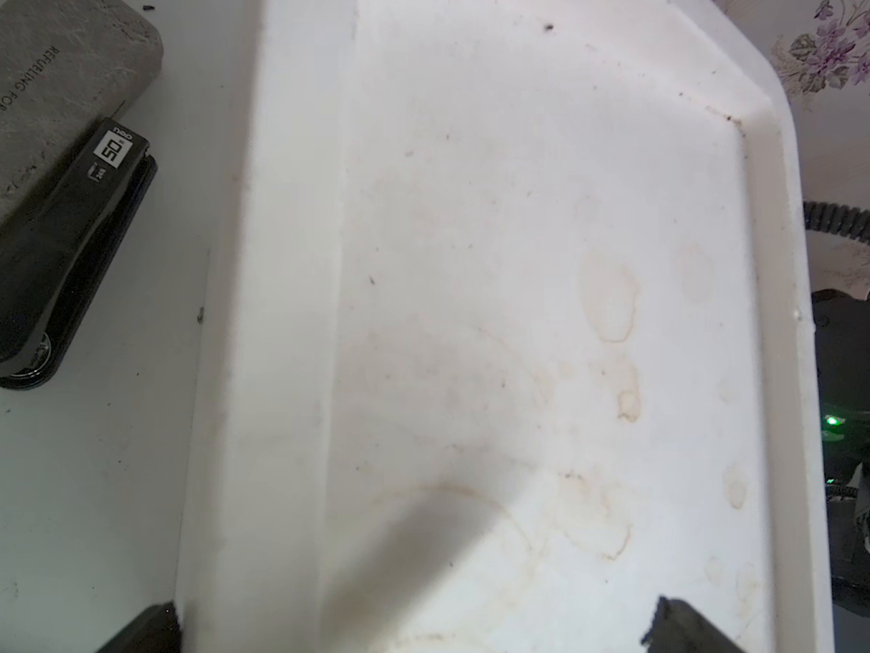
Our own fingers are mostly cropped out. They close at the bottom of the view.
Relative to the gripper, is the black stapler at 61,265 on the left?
Yes.

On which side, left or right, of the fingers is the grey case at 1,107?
Left.

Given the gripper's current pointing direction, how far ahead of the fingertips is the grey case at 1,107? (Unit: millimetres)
Approximately 224 millimetres.

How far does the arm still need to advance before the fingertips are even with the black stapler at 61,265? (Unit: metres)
Approximately 0.176 metres.

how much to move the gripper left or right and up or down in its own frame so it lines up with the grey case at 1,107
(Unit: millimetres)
225 millimetres left and 82 millimetres up.

